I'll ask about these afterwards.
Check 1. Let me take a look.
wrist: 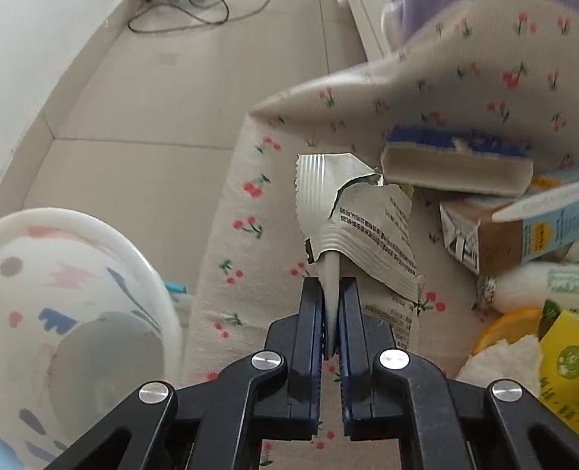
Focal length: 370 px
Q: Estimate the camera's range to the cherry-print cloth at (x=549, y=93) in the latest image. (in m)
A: 0.177 m
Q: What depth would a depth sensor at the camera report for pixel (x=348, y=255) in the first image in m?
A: 0.110 m
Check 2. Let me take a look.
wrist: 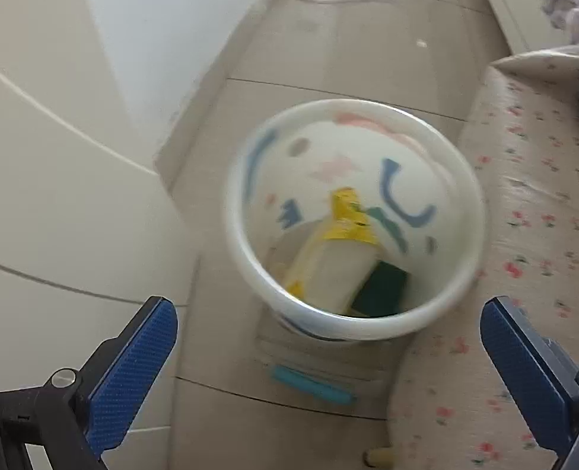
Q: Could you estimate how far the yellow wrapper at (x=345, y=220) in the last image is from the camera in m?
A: 0.320 m
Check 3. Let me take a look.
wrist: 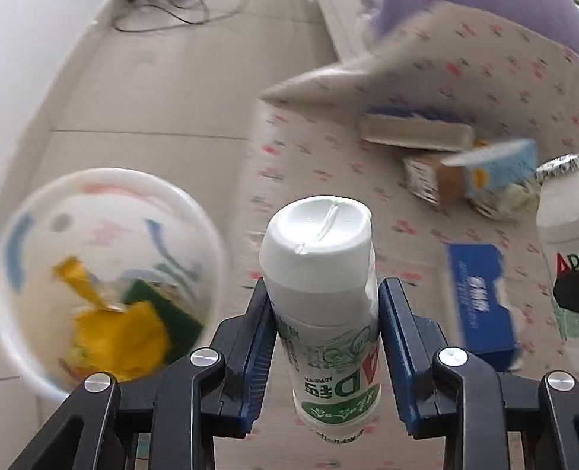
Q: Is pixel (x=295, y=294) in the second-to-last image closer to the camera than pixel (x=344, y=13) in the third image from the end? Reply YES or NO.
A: YES
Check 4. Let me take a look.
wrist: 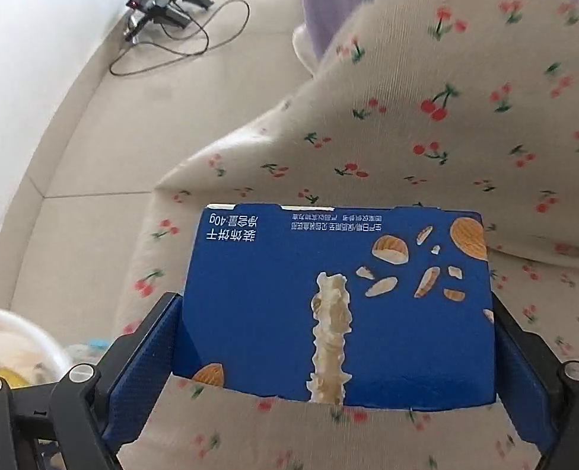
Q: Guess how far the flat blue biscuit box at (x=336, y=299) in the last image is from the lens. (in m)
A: 0.084 m
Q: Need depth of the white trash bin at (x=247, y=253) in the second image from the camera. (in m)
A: 0.228 m
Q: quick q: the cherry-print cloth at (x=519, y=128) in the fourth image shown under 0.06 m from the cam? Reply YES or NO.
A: NO
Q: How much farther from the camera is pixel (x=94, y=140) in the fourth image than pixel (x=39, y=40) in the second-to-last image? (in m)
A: 0.221 m
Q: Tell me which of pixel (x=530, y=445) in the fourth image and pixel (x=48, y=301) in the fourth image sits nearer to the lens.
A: pixel (x=530, y=445) in the fourth image
